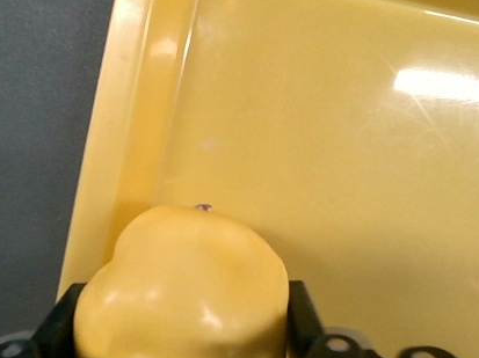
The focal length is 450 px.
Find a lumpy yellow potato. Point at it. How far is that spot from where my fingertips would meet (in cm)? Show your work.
Where the fingertips would meet: pixel (188, 320), depth ≈ 16.4 cm
Lumpy yellow potato: pixel (184, 313), depth ≈ 13.0 cm
Forward = object depth - fingertip depth = 13.0 - 16.4 = -3.4 cm
Right of the fingertips ≈ 0.1 cm
Down from the fingertips ≈ -1.5 cm
Total distance = √(forward² + right² + down²) = √((-3.4)² + 0.1² + (-1.5)²) = 3.7 cm
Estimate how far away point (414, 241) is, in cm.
18.5
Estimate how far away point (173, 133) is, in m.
0.179
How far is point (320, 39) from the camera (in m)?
0.180
